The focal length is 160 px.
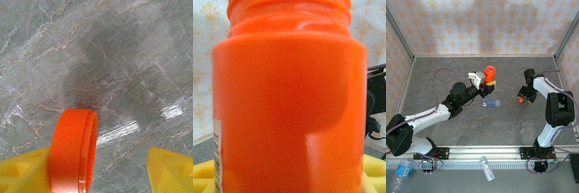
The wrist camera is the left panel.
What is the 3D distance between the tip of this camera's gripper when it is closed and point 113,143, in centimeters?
3.5

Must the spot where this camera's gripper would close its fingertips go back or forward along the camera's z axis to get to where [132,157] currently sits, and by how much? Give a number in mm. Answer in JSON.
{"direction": "forward", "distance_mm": 37}

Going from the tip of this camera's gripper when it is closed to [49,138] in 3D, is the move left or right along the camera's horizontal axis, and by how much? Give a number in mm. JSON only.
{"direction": "left", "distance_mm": 43}

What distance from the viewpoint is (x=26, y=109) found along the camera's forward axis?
124mm

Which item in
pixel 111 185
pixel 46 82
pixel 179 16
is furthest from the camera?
pixel 111 185

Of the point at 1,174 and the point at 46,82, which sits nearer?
the point at 1,174

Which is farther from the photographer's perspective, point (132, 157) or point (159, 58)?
point (132, 157)

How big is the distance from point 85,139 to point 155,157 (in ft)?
0.122

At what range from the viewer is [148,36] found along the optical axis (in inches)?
3.77

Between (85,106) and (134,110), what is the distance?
3.7 cm

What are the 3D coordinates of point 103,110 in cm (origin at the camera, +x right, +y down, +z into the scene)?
(0.5, 1.0, 11.7)

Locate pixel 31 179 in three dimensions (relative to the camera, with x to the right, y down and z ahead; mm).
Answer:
(-26, 33, 63)

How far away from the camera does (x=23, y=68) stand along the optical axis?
11.2cm

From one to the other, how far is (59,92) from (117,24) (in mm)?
61

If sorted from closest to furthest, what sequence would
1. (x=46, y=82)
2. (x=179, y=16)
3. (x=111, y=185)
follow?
(x=179, y=16)
(x=46, y=82)
(x=111, y=185)

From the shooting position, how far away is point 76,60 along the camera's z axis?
106 mm

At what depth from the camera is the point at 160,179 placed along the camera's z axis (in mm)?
75

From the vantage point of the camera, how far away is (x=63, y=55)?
106mm

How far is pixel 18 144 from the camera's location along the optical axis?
0.452 feet

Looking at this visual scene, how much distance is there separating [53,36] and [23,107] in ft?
0.195

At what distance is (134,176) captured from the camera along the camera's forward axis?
0.138 metres

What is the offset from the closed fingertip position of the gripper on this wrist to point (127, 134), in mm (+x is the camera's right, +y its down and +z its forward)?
(20, -4, 29)

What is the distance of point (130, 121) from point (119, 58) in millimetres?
48

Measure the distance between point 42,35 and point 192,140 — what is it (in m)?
0.133

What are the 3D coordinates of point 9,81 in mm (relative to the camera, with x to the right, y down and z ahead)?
(-64, -11, 117)

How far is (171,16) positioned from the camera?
9.0 cm

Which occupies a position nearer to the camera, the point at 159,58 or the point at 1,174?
the point at 1,174
